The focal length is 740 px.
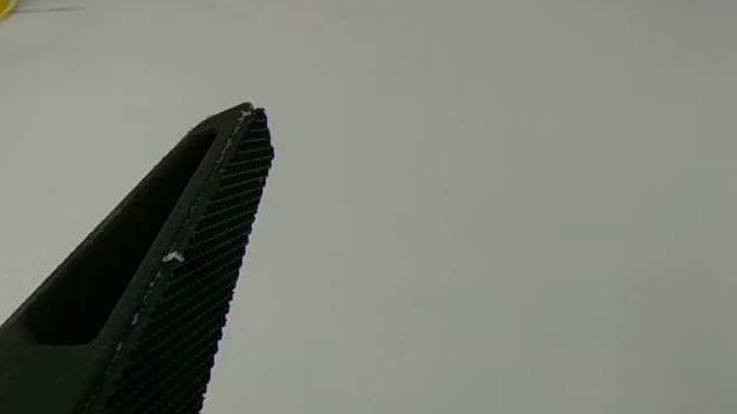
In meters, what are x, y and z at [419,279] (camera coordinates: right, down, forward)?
(0.020, 0.027, 0.282)

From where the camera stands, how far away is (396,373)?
255 millimetres

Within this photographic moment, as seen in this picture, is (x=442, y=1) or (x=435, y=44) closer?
(x=435, y=44)

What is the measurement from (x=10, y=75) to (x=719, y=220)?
0.378 meters

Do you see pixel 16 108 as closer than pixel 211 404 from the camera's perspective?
No

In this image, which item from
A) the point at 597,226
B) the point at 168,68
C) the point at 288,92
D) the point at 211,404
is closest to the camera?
the point at 211,404

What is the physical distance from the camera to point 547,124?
33.9 centimetres

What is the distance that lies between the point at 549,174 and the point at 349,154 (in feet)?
0.302

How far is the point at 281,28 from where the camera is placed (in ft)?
1.427

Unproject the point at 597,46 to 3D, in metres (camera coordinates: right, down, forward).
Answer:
(0.123, -0.086, 0.379)

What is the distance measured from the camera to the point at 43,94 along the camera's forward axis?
1.365ft

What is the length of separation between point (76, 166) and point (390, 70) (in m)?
0.156

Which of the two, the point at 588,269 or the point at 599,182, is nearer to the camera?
the point at 588,269

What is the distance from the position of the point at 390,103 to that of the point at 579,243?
0.426ft

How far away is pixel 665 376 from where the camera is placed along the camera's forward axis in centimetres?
23.6

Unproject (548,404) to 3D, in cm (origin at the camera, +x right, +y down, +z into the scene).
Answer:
(5.8, 6.4, 23.6)

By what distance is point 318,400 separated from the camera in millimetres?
253

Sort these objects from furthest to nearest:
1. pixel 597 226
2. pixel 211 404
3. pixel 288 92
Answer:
1. pixel 288 92
2. pixel 597 226
3. pixel 211 404

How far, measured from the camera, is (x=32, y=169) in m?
0.370

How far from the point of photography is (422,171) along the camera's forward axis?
0.328 meters

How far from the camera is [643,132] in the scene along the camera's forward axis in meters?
0.324

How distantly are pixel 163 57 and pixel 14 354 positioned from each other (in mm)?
369

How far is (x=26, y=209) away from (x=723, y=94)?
324 millimetres
